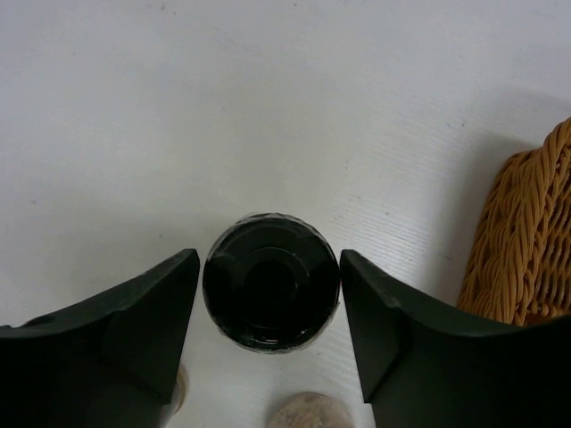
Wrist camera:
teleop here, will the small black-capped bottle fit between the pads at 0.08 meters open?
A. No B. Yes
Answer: B.
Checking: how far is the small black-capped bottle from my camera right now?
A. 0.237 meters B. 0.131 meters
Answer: B.
